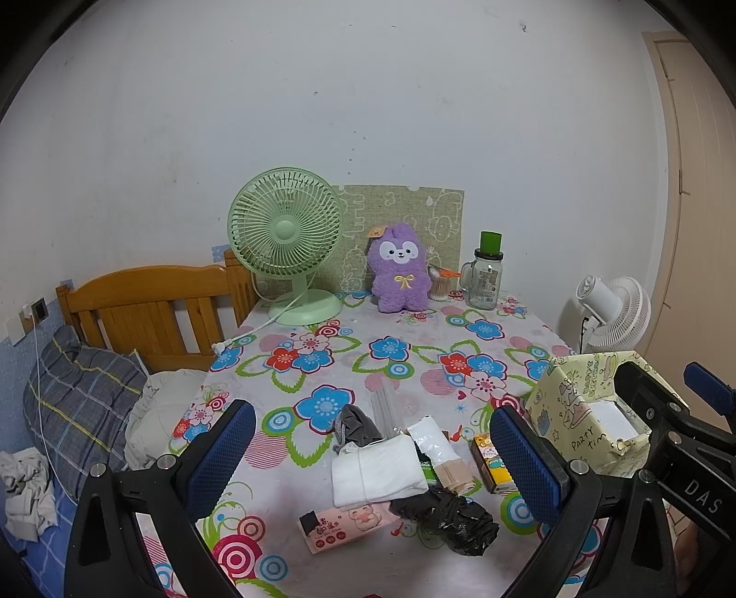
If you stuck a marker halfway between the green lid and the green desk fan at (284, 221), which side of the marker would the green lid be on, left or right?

right

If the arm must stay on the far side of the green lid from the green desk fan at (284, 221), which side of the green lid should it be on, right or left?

right

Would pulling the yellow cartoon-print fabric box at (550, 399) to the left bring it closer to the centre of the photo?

yes

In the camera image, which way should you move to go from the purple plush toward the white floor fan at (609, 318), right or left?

right

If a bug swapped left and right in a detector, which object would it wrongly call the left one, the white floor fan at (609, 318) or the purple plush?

the white floor fan

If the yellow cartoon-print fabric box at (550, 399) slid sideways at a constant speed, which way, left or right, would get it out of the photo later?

left

